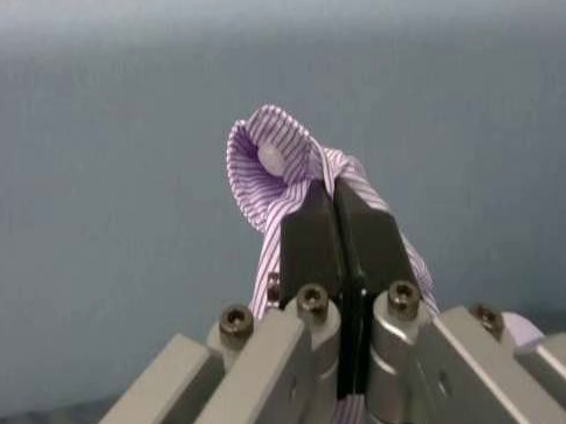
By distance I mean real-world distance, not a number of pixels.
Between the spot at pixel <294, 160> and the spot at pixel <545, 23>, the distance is 18.7 inches.
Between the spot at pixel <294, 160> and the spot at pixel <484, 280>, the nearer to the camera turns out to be the spot at pixel <294, 160>.
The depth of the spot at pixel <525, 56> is 18.3 inches.
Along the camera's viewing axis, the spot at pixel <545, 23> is 18.1 inches out.
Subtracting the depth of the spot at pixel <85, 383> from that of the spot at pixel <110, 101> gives -4.2 inches.
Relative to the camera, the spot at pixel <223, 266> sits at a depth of 19.2 inches.
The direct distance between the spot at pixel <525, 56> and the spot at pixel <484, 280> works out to 9.7 inches.
